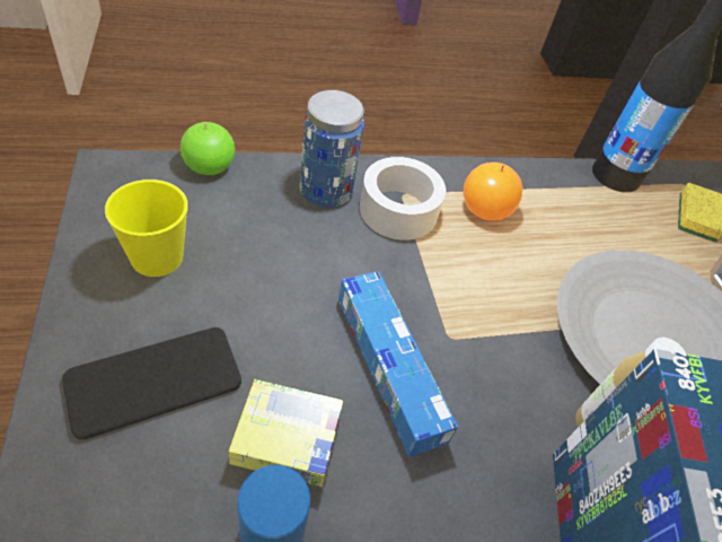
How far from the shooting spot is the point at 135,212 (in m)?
0.673

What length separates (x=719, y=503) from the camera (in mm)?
375

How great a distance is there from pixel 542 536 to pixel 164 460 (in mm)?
357

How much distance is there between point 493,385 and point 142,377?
36.6 cm

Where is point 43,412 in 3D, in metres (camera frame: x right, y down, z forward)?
(-0.301, 0.134, 0.562)

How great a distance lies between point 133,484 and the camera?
1.742ft

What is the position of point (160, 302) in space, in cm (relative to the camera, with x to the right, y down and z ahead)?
(-22.2, 3.4, 65.7)

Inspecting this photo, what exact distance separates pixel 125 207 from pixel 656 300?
650 millimetres

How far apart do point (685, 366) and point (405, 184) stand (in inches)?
17.88

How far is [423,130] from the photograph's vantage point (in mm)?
2339

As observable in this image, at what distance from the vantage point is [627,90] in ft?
6.614

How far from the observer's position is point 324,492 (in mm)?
549

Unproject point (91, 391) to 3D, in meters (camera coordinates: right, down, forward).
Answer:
(-0.260, 0.116, 0.573)

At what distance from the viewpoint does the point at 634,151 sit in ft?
2.736

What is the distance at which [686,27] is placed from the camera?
182.7 centimetres

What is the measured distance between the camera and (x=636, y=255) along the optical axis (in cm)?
77.2

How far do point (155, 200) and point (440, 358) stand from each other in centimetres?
36.7

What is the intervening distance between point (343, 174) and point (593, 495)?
44.8 cm
